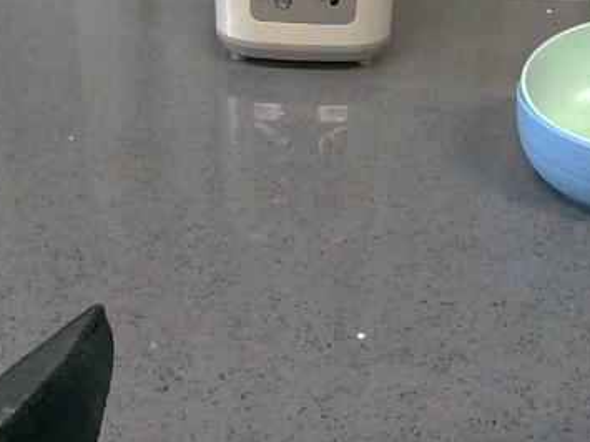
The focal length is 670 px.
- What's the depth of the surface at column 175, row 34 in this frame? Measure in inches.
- Approximately 24.8 inches.
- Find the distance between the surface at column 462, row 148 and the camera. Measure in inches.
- Approximately 17.9 inches.
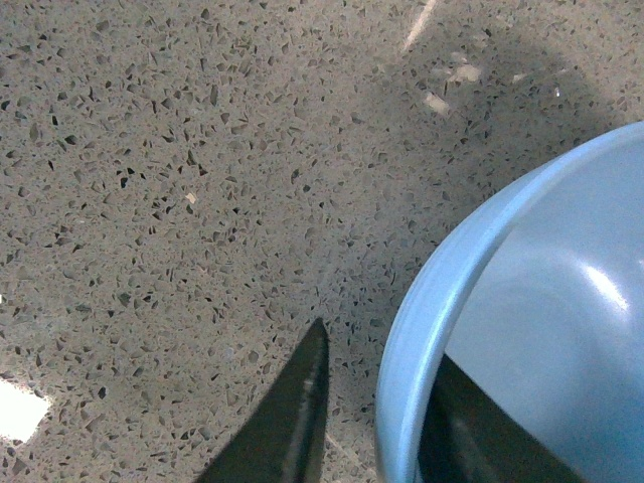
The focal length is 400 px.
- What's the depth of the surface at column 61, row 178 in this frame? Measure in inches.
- Approximately 4.0 inches.
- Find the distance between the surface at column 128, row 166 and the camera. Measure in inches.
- Approximately 4.1 inches.
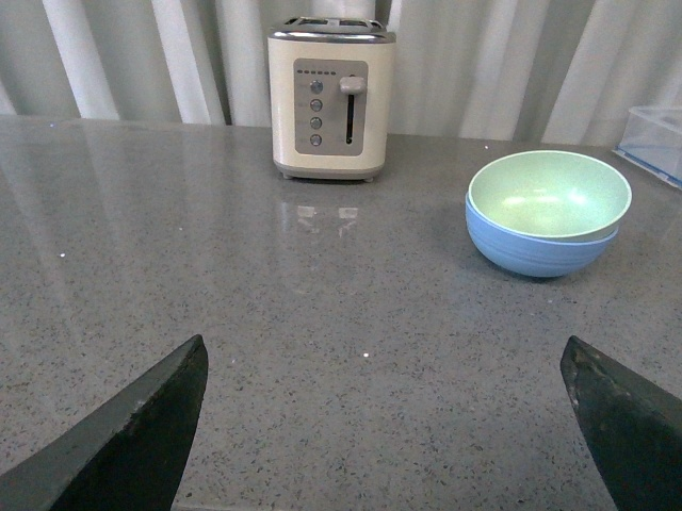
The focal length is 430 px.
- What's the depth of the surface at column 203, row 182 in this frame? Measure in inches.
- Approximately 22.2 inches.
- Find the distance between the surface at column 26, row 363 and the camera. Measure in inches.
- Approximately 11.4 inches.
